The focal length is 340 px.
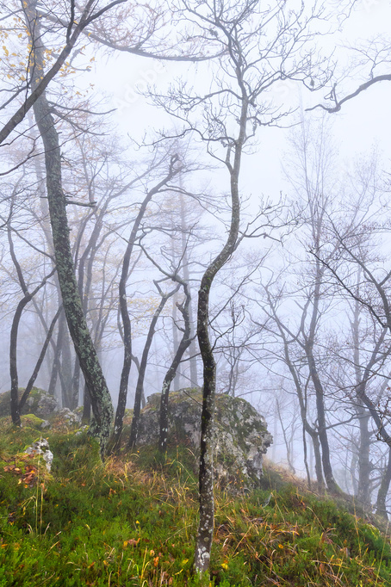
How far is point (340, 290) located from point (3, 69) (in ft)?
26.4

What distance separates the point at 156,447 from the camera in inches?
285

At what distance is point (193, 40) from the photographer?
20.3 feet

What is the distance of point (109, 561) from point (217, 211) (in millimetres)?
7146

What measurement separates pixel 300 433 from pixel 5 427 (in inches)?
1674

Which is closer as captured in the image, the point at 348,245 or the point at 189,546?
the point at 189,546

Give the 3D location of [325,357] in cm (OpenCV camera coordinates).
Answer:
(333, 152, 878)

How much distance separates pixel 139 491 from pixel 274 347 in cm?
2720

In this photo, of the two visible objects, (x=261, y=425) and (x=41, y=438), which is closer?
(x=41, y=438)

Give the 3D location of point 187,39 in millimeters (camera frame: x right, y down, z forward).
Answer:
(-153, -4816, 5670)

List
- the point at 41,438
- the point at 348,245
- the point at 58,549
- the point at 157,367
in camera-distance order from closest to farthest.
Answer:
the point at 58,549
the point at 41,438
the point at 348,245
the point at 157,367

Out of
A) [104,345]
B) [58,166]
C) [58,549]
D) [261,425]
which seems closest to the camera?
[58,549]

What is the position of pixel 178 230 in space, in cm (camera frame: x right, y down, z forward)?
(-40, -165, 827)

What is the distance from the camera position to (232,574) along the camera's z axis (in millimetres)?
3487

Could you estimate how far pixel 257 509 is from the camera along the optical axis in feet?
16.4

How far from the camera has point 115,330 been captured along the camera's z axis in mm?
17905

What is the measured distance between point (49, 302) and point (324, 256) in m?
20.9

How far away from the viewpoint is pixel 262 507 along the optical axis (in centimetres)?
504

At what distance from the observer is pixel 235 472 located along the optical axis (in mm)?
6852

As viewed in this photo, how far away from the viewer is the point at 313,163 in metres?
11.0

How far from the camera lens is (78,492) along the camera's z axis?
437cm

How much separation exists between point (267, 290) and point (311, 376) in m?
2.80

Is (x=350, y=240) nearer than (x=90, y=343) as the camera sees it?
No
